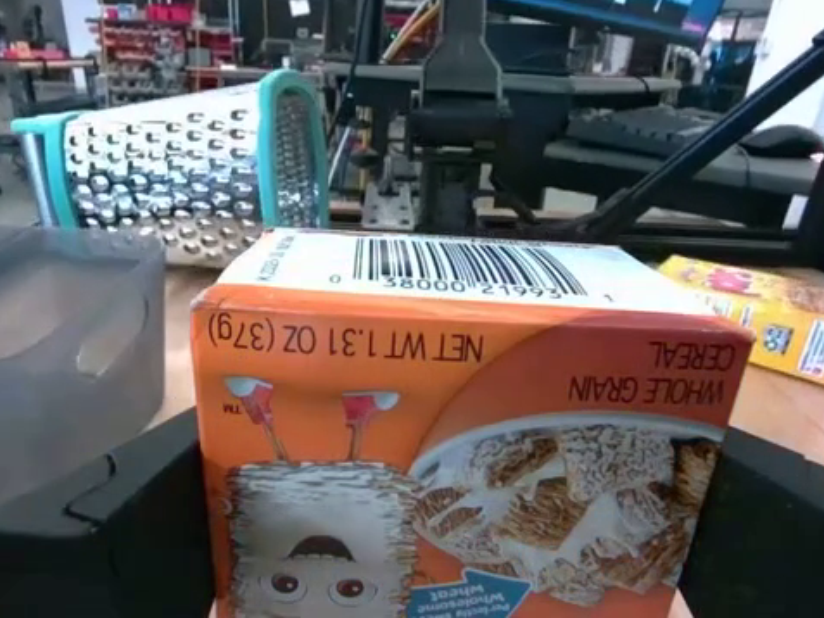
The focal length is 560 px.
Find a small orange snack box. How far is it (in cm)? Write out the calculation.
Pixel: (465, 392)
Opposite edges: (201, 423), (726, 423)
Apparent size = 726 - 201 = 525 px
Real size: about 6.9 cm
Depth = focal length * real size / apparent size = 560 * 6.9 / 525 = 7.4 cm
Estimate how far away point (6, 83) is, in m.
3.886
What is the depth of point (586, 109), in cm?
77.9
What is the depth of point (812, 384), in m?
0.335
